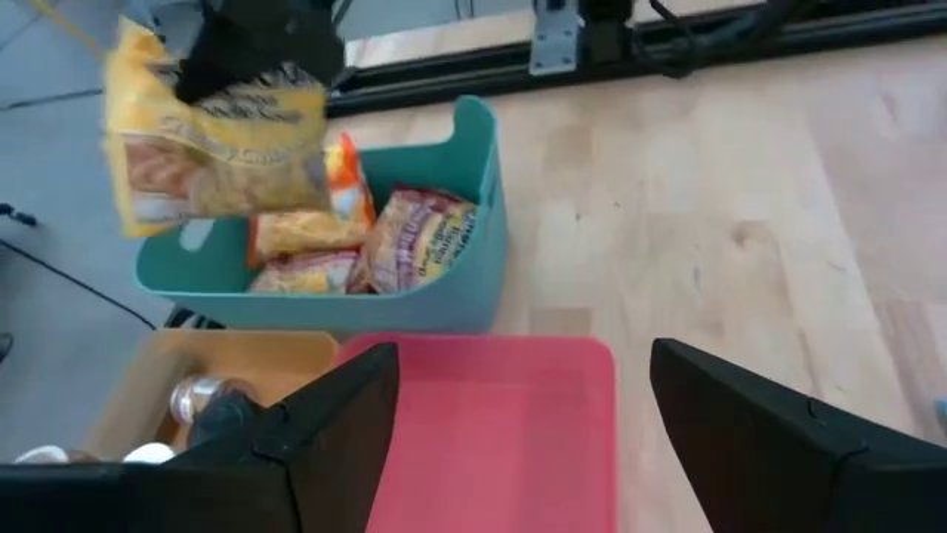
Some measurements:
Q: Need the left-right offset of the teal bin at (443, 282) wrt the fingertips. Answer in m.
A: left by 0.031
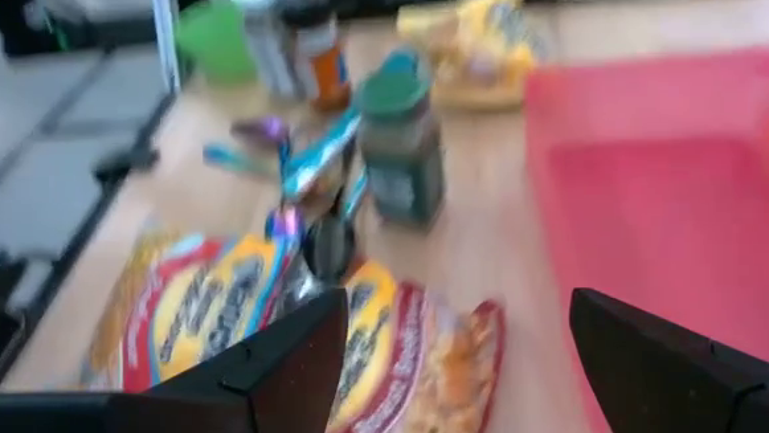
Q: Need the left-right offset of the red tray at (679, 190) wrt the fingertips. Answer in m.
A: right by 0.180
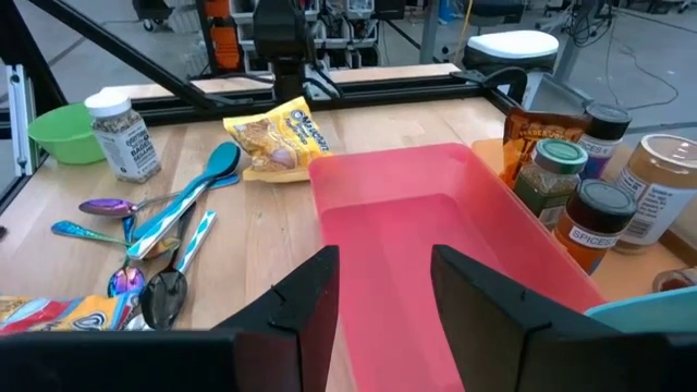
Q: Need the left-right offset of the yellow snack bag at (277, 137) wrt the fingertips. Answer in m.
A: left by 0.104
